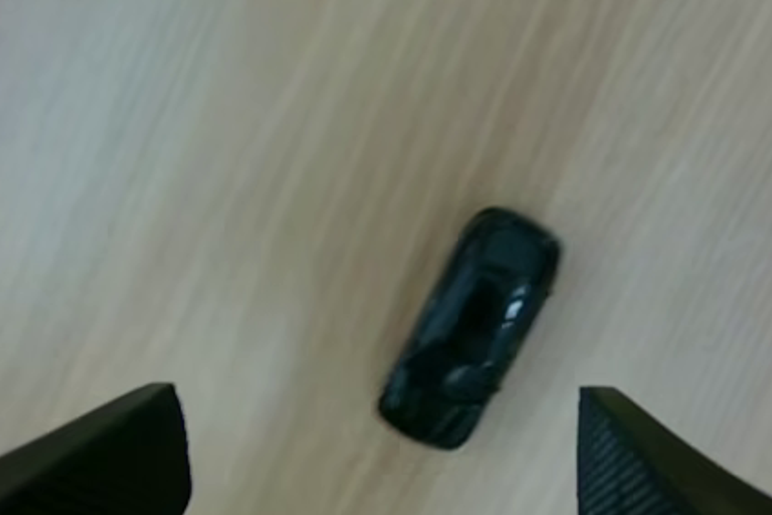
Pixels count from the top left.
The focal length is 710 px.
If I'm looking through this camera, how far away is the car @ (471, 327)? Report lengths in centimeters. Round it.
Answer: 18 centimeters or so.
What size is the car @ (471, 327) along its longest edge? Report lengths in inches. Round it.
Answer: About 3 inches.
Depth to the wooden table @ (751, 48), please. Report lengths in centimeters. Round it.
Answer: About 20 centimeters from the camera.
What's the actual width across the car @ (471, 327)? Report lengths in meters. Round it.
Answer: My estimate is 0.03 meters.
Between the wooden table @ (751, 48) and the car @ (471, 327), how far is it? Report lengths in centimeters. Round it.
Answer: About 11 centimeters, straight-line.
